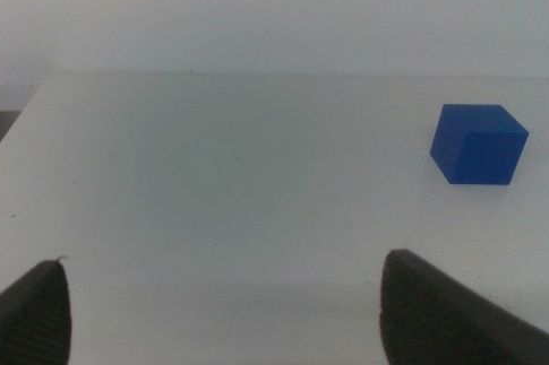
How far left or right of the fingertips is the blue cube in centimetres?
right: 20.9
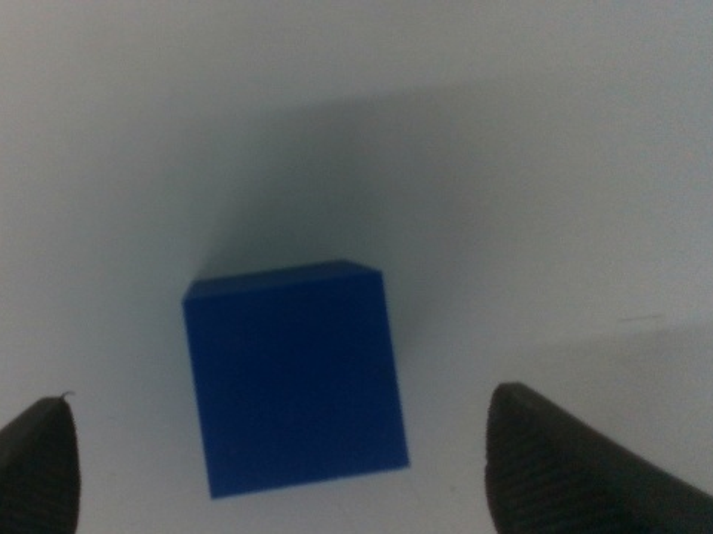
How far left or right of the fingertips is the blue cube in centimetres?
right: 0.4
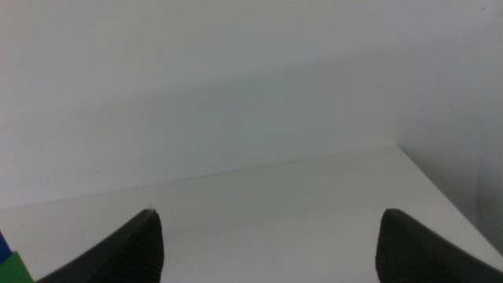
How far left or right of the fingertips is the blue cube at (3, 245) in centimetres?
left: 23.9
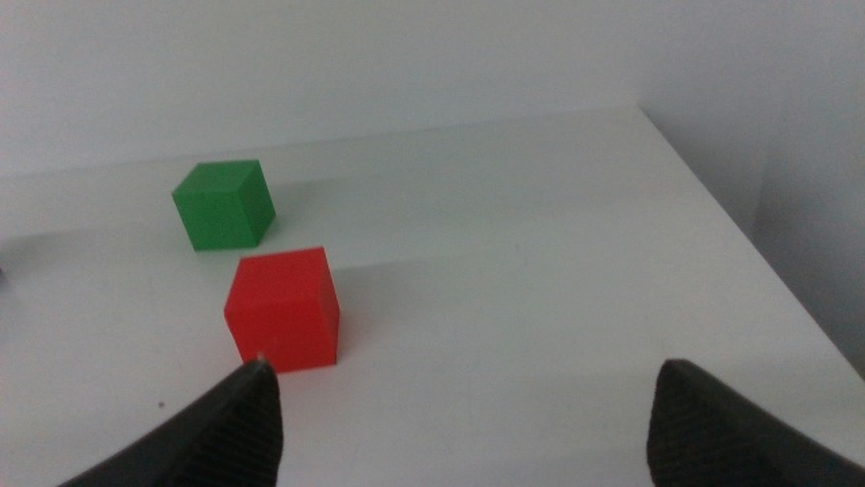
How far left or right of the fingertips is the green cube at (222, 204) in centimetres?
left: 16.2
